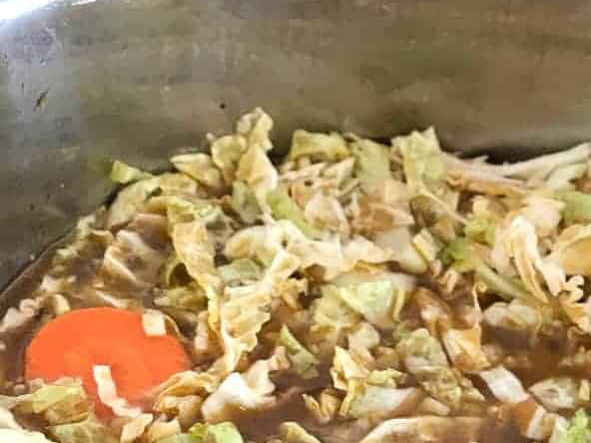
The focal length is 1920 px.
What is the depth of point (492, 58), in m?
0.49
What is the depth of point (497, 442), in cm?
43.7
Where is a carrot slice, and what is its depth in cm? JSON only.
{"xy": [104, 347], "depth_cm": 43.6}
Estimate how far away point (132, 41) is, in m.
0.46
